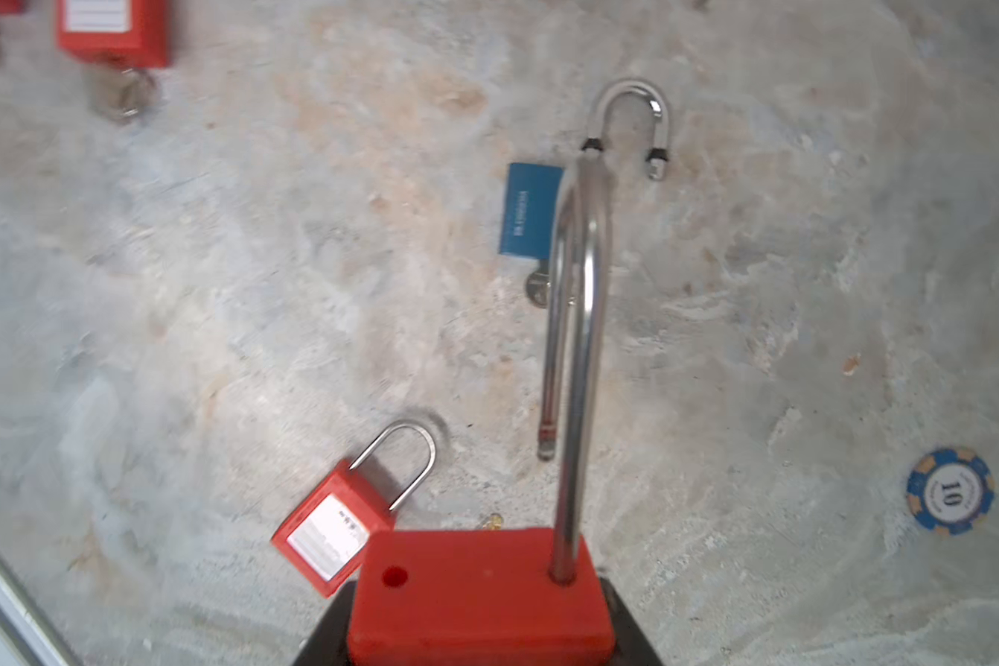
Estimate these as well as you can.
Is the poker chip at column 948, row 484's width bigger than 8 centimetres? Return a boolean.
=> false
